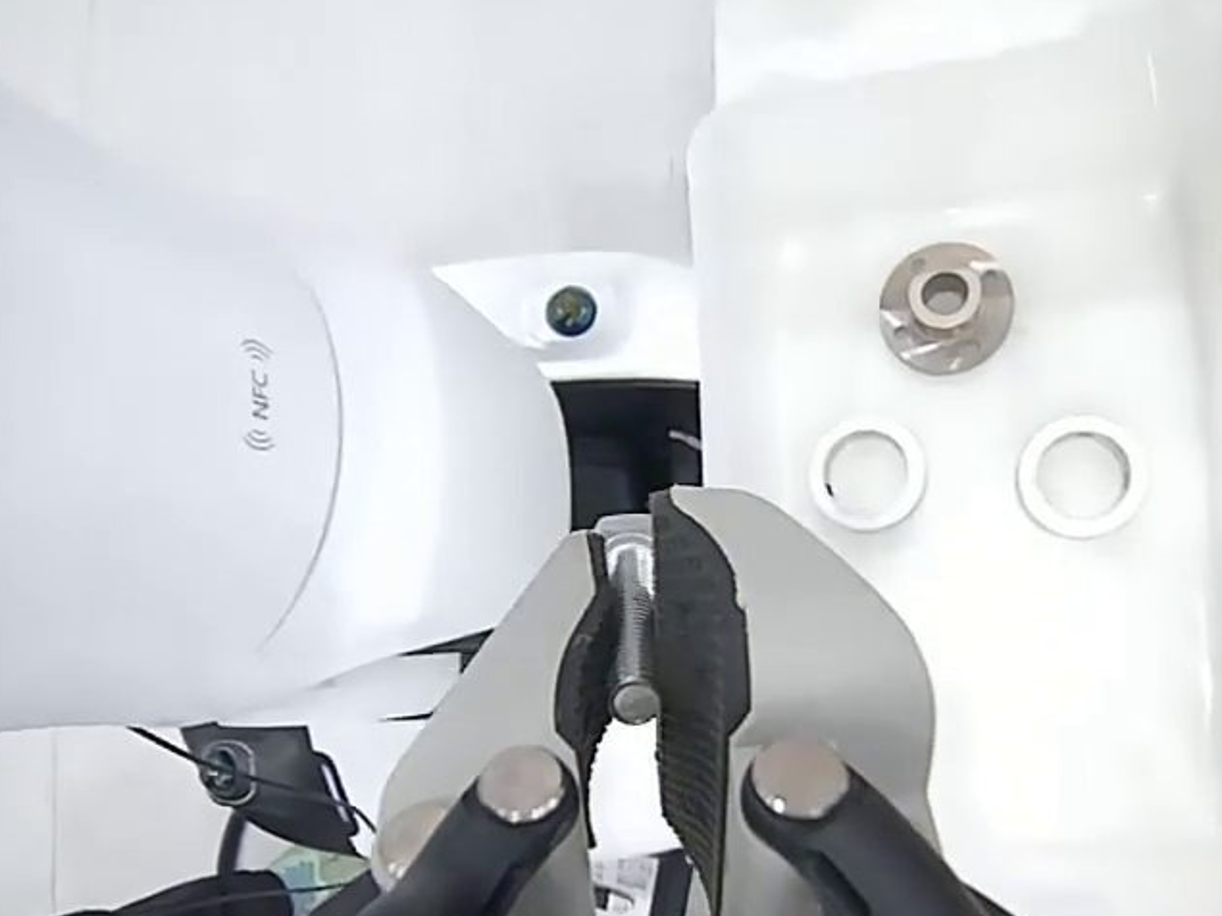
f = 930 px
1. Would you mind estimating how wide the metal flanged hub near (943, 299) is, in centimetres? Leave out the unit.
5.6
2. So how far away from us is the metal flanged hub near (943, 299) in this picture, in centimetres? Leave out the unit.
39.3
